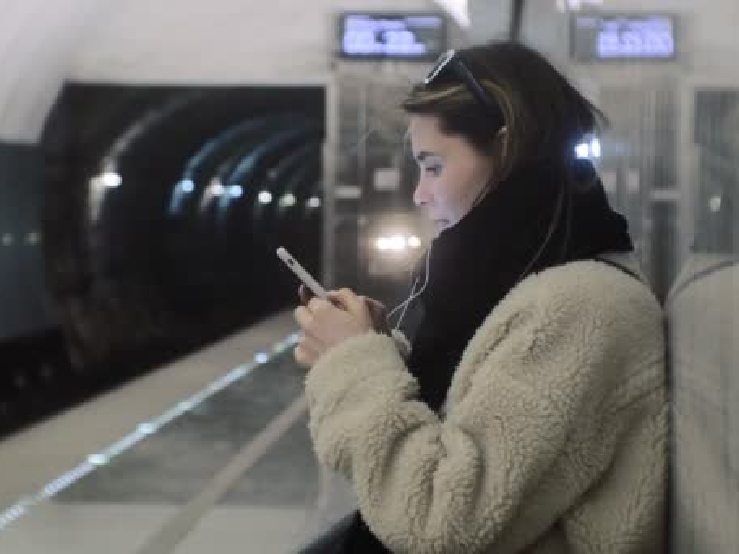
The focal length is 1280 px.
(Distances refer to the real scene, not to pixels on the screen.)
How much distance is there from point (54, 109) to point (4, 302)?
252 cm

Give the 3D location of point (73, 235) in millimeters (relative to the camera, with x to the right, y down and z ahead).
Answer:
(-3940, -551, 17008)

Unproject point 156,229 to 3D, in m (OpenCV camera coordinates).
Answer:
(-3.57, -0.80, 21.39)

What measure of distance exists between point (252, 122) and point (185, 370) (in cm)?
1222

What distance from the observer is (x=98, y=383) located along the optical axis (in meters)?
14.3

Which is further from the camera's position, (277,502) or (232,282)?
(232,282)

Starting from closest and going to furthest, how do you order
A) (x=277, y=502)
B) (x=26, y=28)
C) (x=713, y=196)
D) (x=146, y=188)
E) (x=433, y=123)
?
(x=713, y=196)
(x=433, y=123)
(x=277, y=502)
(x=26, y=28)
(x=146, y=188)

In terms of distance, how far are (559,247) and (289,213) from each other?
30.6 meters

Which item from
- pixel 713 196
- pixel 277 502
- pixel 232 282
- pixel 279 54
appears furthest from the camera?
pixel 232 282

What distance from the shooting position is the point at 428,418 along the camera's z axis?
1560mm

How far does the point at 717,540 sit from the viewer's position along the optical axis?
1.38m

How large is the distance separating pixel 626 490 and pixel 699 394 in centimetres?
19

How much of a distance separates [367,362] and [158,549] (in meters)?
3.61

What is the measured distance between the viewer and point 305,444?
24.2 ft

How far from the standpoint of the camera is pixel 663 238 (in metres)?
2.55

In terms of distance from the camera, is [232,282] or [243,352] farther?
[232,282]

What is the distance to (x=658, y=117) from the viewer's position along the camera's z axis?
2878mm

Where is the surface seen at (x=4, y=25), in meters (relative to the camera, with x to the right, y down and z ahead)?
(-3.43, -2.36, 11.97)

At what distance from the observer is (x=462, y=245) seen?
5.49 feet

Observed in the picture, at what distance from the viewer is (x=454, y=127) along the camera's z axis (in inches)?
68.4

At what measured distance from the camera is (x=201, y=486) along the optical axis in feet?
20.6

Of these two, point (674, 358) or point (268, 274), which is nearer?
point (674, 358)

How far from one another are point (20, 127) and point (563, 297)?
14.1m
